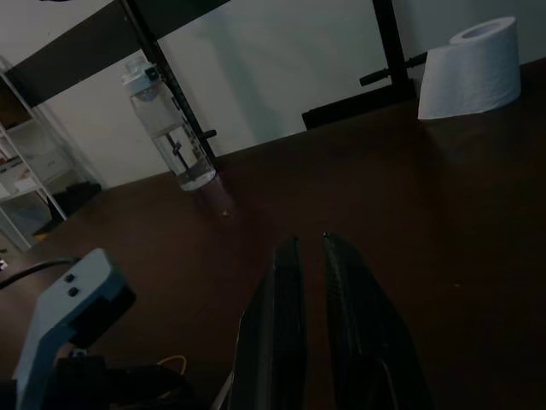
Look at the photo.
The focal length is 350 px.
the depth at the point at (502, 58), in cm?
39.4 centimeters.
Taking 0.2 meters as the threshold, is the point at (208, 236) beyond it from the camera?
Yes.
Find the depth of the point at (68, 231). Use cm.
75.2 centimeters.
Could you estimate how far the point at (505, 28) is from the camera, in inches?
15.0 inches.
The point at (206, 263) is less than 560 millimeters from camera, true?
Yes.
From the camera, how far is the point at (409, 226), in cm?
30.7 centimeters.
